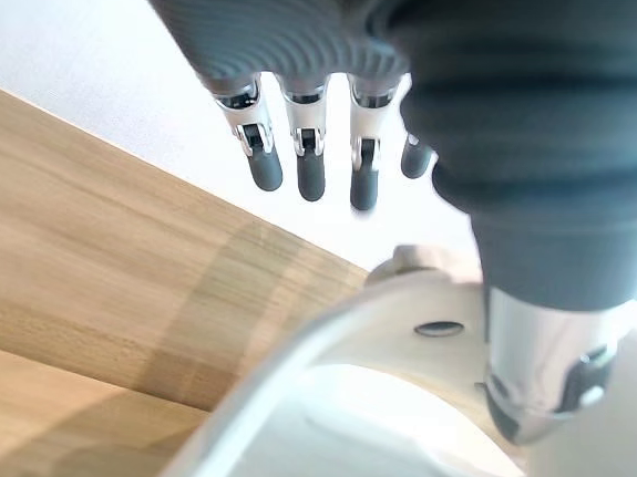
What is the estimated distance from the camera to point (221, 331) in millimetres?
101

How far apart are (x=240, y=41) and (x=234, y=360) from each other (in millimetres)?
84

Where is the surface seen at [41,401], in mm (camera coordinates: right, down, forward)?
(-63, 37, 78)

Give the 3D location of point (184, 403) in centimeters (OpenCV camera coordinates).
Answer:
(-3.7, 4.5, 9.3)

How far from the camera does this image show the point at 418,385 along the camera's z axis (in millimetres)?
116

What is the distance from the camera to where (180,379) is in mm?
94

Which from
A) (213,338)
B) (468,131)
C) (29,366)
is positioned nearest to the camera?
(468,131)

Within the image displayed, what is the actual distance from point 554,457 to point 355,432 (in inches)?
3.36

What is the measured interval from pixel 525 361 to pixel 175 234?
0.306 ft

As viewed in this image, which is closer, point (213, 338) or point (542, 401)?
point (542, 401)

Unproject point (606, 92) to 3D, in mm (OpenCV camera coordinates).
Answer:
(36, -18, 42)

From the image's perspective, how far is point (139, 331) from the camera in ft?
0.296

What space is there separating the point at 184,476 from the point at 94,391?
0.030 meters

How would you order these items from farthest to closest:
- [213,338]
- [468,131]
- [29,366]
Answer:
[213,338] > [29,366] > [468,131]

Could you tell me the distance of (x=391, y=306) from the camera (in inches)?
3.79

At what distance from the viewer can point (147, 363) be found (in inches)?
3.55

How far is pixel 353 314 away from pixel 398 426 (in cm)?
4.4

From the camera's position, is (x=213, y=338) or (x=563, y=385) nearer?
(x=563, y=385)

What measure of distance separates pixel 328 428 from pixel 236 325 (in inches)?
1.59

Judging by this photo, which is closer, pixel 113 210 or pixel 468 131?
pixel 468 131

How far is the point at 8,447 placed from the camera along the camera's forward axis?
0.233 ft

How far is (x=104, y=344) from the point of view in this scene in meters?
0.086

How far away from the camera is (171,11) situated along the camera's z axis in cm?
6.2
